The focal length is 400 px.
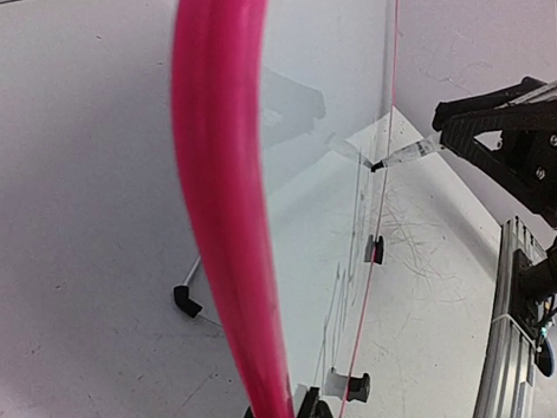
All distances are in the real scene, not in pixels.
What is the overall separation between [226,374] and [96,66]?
12.67 inches

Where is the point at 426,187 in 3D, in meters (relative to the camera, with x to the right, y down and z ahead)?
(0.234, -0.035, 0.609)

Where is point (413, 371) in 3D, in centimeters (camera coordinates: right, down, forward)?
(13.5, 16.4, 36.8)

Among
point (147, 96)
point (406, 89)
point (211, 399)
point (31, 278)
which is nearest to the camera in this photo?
point (31, 278)

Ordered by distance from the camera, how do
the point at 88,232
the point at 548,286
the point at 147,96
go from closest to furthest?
the point at 88,232 → the point at 147,96 → the point at 548,286

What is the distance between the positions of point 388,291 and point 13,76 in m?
0.436

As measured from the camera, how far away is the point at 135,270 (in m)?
0.279

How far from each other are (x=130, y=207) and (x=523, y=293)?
59.3 cm

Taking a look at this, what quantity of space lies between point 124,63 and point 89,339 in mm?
295

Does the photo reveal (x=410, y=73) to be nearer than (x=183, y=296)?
No

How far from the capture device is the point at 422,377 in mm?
371

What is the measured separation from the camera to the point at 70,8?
398mm

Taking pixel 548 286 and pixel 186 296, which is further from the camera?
pixel 548 286

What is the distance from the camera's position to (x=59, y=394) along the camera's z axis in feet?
0.660

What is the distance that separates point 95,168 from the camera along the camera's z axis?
0.308 m

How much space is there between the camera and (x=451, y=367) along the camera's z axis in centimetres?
40.0

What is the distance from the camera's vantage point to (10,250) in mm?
231

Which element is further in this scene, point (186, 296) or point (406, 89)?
point (406, 89)

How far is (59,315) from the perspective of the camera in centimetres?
22.9

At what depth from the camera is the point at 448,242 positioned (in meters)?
0.551

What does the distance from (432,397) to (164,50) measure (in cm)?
49.1

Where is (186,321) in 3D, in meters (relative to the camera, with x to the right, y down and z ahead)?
(-0.067, 0.081, 0.279)
